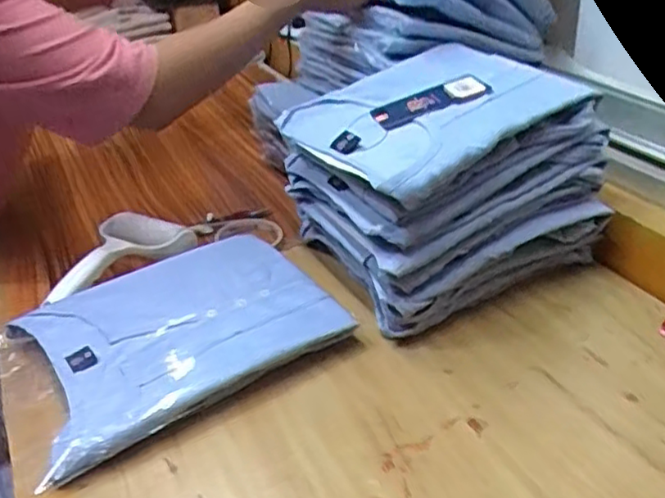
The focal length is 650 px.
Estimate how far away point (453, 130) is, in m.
0.637
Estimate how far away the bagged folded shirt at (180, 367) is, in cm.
61.4
